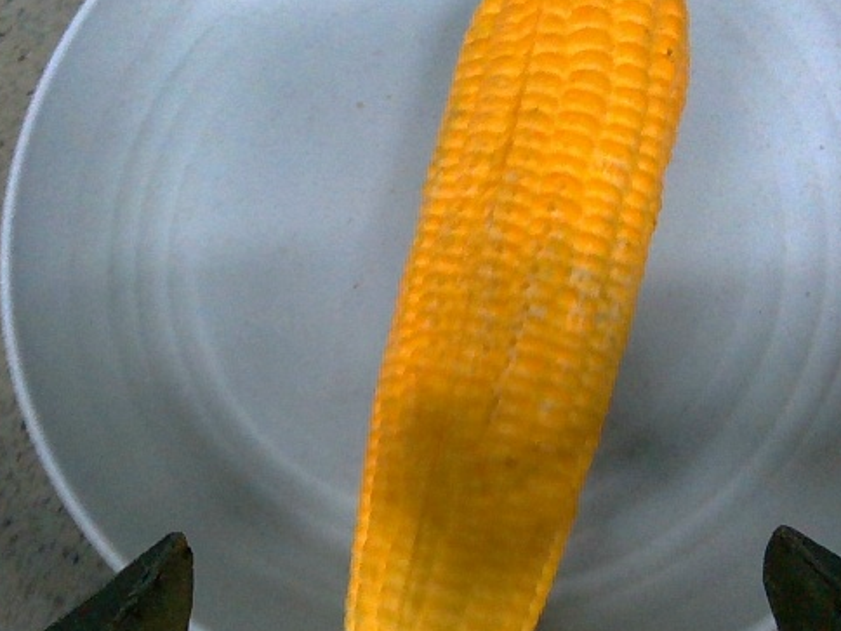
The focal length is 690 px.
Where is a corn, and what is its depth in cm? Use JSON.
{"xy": [567, 94], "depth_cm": 13.0}
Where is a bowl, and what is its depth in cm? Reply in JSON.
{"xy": [228, 138], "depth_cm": 18.6}
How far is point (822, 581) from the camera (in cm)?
8.8
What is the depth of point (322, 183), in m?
0.182
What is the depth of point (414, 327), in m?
0.135
